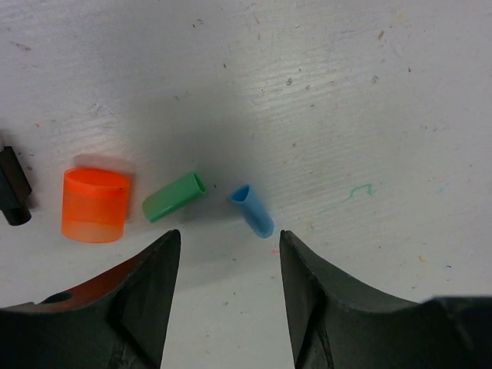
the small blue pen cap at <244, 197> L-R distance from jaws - Right 0.5 cm
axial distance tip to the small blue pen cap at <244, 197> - 1.9 cm
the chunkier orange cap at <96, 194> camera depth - 12.7 cm
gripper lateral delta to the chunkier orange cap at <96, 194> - Left 5.8 cm
